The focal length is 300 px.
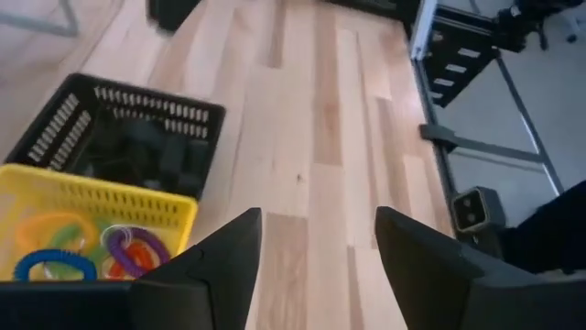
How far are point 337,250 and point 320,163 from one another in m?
0.109

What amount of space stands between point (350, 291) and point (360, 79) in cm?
32.5

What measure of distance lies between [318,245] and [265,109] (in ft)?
0.626

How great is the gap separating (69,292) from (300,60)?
1.549 ft

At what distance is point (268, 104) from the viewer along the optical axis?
40.4 centimetres

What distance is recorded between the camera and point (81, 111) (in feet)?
0.997

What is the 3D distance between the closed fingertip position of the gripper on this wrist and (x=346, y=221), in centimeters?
23.9

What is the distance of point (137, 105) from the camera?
31.2 cm

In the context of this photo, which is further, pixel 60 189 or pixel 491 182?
pixel 491 182

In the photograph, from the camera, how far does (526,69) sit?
2.241 metres

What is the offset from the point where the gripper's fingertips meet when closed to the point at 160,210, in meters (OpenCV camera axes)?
(-0.129, 0.018, 0.151)

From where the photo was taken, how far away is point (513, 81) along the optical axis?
6.901 ft

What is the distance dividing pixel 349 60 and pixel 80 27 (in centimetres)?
39.5

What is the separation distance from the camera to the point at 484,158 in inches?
63.53

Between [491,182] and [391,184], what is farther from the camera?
[491,182]

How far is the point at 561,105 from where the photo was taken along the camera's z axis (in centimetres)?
206.8

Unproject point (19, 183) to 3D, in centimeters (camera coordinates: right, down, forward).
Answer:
(-22.2, 1.3, 23.7)

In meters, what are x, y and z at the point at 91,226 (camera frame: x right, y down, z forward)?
(-0.180, 0.052, 0.259)

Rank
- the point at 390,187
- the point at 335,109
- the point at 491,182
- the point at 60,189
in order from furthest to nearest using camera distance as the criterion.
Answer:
the point at 491,182 → the point at 335,109 → the point at 390,187 → the point at 60,189

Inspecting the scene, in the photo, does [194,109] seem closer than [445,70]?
Yes

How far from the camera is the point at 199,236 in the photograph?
0.294 meters

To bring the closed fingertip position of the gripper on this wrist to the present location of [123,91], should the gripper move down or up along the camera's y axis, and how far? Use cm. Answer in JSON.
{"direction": "up", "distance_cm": 9.7}

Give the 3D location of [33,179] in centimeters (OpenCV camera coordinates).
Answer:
(-21.0, 0.9, 23.5)

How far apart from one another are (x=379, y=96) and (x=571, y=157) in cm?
204.9

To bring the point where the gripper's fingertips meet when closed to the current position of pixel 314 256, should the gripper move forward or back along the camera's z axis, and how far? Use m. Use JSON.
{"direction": "forward", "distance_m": 0.201}

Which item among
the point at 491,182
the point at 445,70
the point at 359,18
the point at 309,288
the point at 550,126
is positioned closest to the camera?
the point at 309,288

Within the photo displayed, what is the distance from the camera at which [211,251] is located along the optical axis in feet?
0.231
